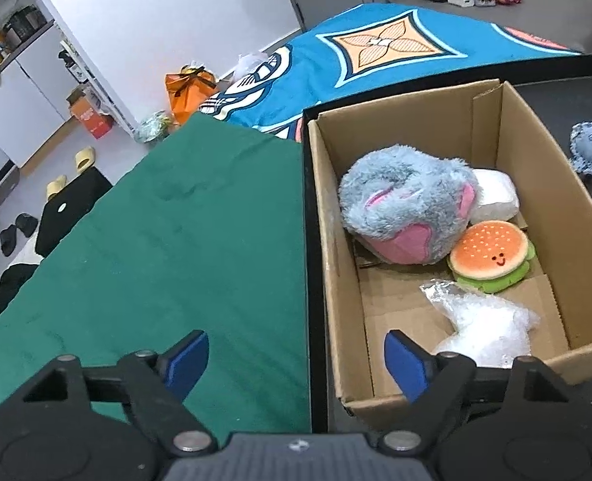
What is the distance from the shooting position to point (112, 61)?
1103 mm

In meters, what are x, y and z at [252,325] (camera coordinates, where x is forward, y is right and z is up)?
(0.290, -0.036, -0.070)

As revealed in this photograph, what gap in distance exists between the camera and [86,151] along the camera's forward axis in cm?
159.3

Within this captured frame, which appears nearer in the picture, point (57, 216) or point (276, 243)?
point (276, 243)

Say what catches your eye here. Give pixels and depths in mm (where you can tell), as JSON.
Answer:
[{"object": "clear plastic bag", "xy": [485, 319]}, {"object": "cardboard box", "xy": [398, 304], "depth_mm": 245}, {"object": "white soft pack", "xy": [495, 192], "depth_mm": 225}, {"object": "grey-and-pink plush", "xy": [404, 208], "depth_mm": 210}, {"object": "burger plush", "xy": [490, 257], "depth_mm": 205}]

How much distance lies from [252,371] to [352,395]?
139 millimetres

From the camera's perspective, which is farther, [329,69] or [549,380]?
[329,69]

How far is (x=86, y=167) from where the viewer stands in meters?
1.535

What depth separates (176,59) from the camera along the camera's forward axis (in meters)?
1.253

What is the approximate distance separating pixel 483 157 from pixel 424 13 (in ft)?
1.271

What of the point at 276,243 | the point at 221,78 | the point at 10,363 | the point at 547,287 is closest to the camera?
the point at 547,287

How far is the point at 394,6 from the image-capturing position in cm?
53.4

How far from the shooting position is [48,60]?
1.680 metres

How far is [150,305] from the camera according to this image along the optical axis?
34.2cm

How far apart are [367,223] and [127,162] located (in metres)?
1.484

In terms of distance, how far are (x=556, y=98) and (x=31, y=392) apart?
470 millimetres

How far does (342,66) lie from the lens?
0.469m

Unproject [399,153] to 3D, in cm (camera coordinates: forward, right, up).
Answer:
(23.2, 7.0, 5.9)
